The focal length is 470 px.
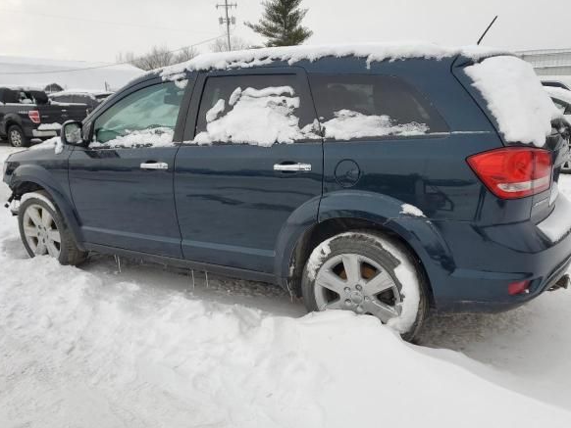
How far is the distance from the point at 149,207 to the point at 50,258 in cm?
138

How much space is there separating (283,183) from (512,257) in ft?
4.43

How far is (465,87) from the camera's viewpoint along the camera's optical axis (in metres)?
2.50

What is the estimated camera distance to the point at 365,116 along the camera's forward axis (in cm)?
277

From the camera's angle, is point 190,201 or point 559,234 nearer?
point 559,234

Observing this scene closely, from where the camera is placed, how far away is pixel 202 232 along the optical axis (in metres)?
3.33

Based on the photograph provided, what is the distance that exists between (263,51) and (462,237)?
1789 millimetres

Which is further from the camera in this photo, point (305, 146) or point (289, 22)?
point (289, 22)

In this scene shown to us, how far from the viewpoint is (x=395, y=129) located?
8.73 feet

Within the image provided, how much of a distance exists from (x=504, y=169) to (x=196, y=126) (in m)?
2.02

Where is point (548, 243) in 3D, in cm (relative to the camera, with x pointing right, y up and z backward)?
(140, -16, -250)

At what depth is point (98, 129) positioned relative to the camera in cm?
392

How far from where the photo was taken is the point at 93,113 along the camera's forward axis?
3.93m

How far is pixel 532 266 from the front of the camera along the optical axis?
2.43 meters

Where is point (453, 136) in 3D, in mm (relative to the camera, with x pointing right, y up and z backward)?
(886, 408, -2476)

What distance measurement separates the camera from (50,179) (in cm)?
410

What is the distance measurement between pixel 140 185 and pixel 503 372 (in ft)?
8.90

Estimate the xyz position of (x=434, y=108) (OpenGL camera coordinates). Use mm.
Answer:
(806, 575, -2554)

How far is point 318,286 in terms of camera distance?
9.65 feet

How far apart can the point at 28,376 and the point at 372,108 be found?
8.11 ft

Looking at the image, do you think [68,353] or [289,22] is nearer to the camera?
[68,353]

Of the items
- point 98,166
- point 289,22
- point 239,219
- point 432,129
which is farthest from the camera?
point 289,22

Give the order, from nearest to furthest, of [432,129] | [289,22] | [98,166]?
[432,129] → [98,166] → [289,22]
